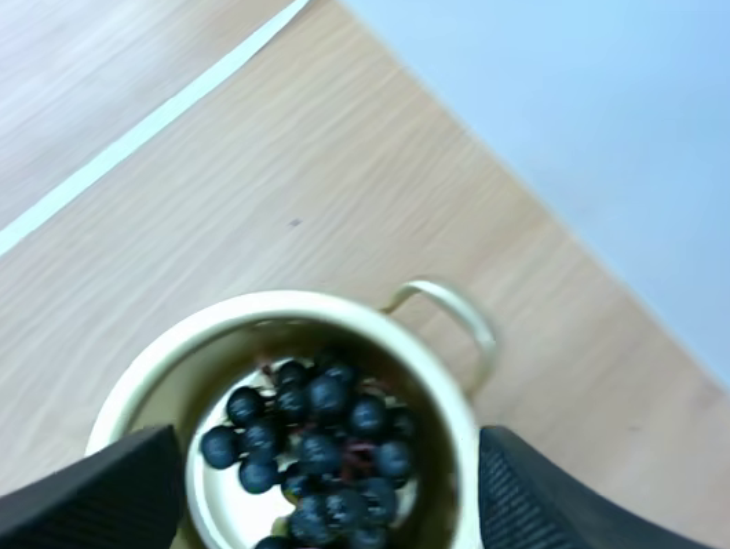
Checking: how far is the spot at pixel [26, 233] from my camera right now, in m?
0.323
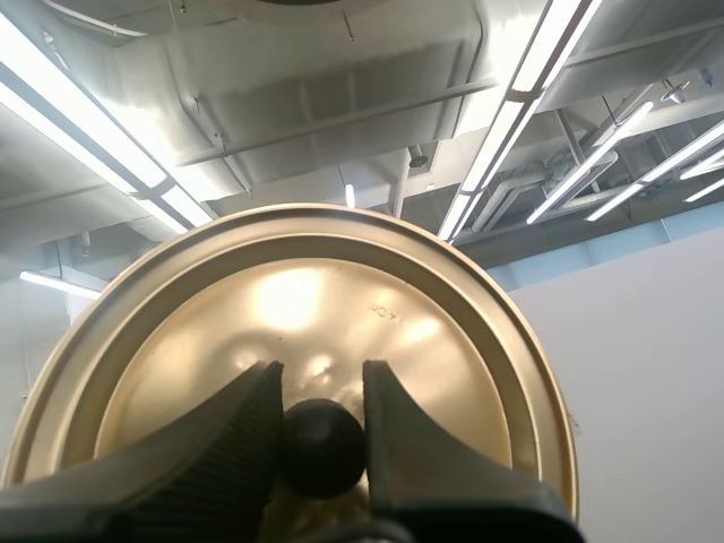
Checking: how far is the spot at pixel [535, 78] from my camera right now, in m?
2.059
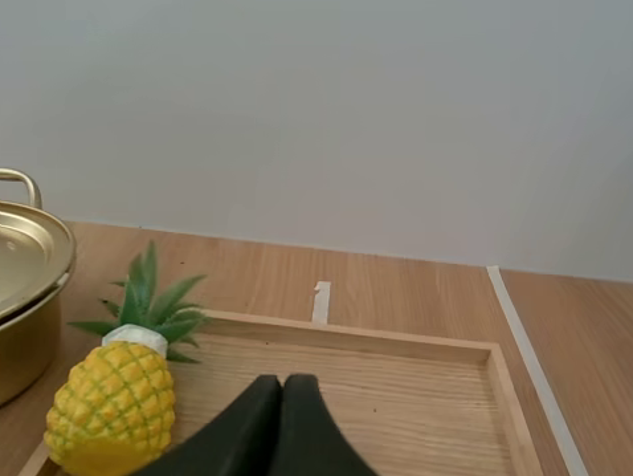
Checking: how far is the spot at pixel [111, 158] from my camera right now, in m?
0.486
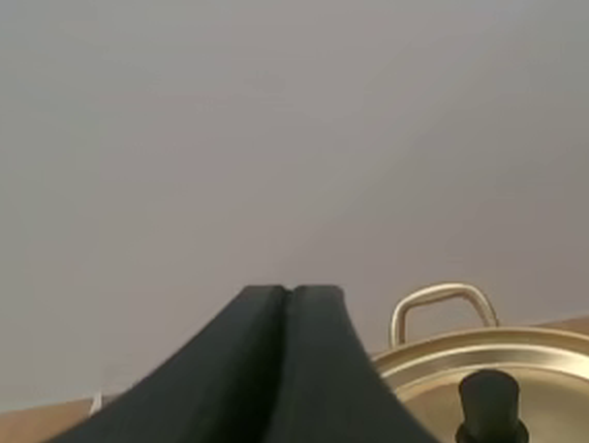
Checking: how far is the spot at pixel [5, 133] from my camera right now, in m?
0.483
